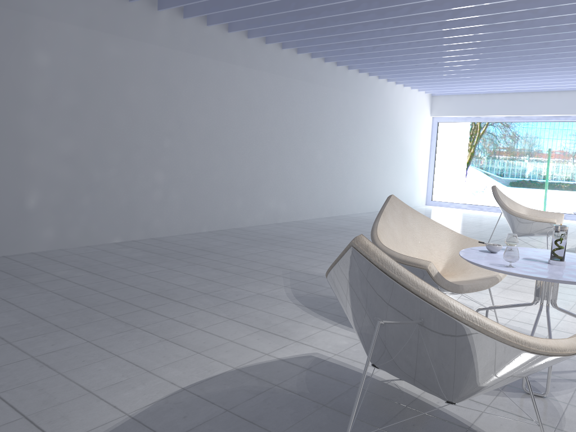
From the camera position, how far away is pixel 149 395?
2017mm

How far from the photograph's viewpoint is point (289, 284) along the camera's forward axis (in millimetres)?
3841

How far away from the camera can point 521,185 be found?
38.4 ft

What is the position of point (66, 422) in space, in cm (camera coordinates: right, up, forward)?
(-80, -74, 179)

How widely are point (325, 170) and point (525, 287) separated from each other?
445cm

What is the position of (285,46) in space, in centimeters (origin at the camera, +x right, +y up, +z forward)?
(-4, 235, 691)

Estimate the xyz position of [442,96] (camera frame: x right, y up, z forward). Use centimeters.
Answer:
(339, 262, 1092)

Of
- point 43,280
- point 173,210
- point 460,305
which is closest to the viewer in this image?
point 460,305

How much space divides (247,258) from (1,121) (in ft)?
7.96

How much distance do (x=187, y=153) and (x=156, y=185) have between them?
0.56 metres

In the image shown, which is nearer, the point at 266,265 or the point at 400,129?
the point at 266,265

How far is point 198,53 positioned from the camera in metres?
5.81

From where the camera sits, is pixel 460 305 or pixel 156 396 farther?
pixel 156 396

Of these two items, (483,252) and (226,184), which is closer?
(483,252)

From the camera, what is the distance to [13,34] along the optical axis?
4.24 m

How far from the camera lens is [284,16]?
5.58 meters

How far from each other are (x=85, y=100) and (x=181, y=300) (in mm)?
2554

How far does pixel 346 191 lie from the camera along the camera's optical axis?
870cm

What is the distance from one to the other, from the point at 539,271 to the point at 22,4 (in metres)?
4.46

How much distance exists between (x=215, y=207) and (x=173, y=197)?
26.8 inches

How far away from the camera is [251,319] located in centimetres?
300

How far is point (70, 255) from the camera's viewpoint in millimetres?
4498

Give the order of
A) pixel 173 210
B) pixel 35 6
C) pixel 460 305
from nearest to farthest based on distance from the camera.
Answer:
pixel 460 305, pixel 35 6, pixel 173 210
